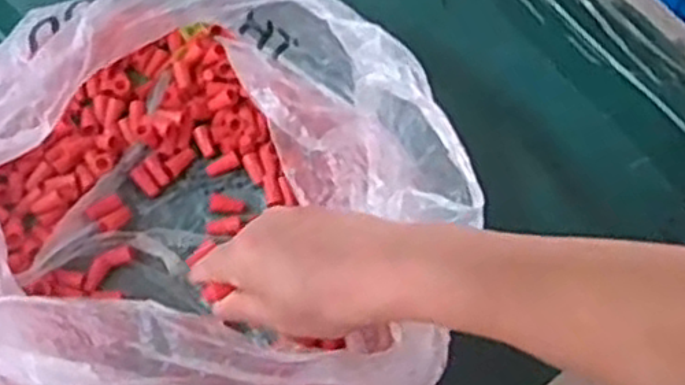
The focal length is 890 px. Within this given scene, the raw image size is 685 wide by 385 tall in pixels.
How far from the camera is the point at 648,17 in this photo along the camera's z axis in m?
0.700

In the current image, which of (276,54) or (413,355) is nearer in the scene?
(413,355)

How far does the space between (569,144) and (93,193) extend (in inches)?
13.26

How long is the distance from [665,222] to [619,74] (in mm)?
122

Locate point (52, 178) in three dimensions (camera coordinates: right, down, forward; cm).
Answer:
(-19.6, -0.9, 59.4)

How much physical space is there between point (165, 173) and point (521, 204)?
0.249 m

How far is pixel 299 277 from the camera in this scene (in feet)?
1.497

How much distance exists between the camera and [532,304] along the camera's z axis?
433 mm

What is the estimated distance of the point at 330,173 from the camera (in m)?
0.590

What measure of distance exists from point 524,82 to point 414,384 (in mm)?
285

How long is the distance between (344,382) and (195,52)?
0.958 feet

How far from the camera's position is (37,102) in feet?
1.784

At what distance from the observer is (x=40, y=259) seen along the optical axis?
55.4 cm

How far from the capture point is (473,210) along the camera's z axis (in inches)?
20.61

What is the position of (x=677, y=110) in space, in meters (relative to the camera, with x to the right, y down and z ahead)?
(0.245, -0.060, 0.664)

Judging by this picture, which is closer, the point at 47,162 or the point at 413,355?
the point at 413,355

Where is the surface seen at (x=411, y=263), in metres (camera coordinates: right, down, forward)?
(0.034, 0.036, 0.447)

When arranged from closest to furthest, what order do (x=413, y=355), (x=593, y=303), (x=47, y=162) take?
(x=593, y=303), (x=413, y=355), (x=47, y=162)

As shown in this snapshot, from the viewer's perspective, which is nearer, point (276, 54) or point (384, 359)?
point (384, 359)

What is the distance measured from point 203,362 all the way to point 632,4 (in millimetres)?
460

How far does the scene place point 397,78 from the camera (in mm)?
523

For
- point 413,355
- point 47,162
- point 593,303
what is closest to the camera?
point 593,303

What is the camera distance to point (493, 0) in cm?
70.7
